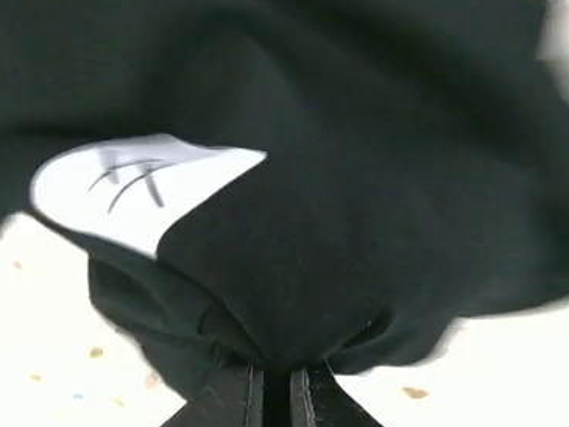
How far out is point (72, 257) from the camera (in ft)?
1.21

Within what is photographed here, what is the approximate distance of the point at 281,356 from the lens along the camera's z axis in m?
0.12

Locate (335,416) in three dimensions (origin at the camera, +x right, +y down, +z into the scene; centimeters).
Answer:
(0.8, 3.0, 8.9)

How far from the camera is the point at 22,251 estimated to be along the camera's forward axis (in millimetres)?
375

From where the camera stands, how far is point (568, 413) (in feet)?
1.06

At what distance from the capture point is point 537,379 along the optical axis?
32.0 centimetres

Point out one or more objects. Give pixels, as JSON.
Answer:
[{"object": "white neck label", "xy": [137, 189]}]

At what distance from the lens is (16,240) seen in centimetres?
37.4

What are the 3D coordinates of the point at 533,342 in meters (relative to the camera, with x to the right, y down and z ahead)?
(0.130, 0.067, 0.315)

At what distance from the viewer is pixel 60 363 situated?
396mm

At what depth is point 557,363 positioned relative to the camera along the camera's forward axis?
315 millimetres
